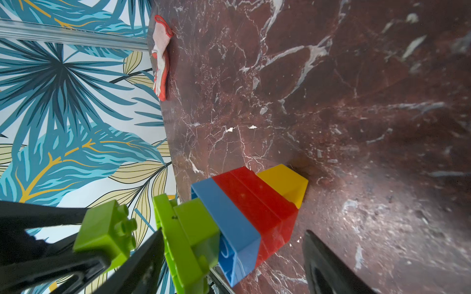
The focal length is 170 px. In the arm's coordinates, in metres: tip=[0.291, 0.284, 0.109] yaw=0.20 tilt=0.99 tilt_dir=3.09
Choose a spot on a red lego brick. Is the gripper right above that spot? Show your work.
Red lego brick: pixel (264, 219)
Going straight down, the gripper lands at: (232, 238)
Offset right in the image ≈ -0.002 m
Offset up in the image ≈ 0.000 m
Image right, in the arm's axes = (cos(yaw), sin(yaw)) = (cos(0.20), sin(0.20)) = (0.980, 0.199)
Image up, in the arm's axes = (-sin(yaw), cos(yaw)) = (-0.199, 0.980)
Move = offset right × image right + offset up × image up = -0.002 × (0.980, 0.199) + 0.000 × (-0.199, 0.980) = (-0.002, 0.000) m
Target = tip + move = (0.291, 0.284) + (-0.002, 0.000) = (0.289, 0.284) m
Length of the move = √((-0.002)² + 0.000²) = 0.002 m
Lined up (within 0.02 m)? 0.002 < 0.02, so yes
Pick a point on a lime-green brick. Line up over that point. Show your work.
Lime-green brick: pixel (105, 233)
Going straight down, the gripper lands at: (232, 238)
Offset right in the image ≈ -0.052 m
Offset up in the image ≈ -0.004 m
Image right, in the arm's axes = (cos(yaw), sin(yaw)) = (cos(0.20), sin(0.20)) = (0.980, 0.199)
Image up, in the arm's axes = (-sin(yaw), cos(yaw)) = (-0.199, 0.980)
Move = offset right × image right + offset up × image up = -0.052 × (0.980, 0.199) + (-0.004) × (-0.199, 0.980) = (-0.050, -0.014) m
Target = tip + move = (0.291, 0.284) + (-0.050, -0.014) = (0.241, 0.270) m
Length of the move = √((-0.050)² + (-0.014)²) = 0.052 m
Already lined up (within 0.02 m)? 0.052 ≥ 0.02, so no
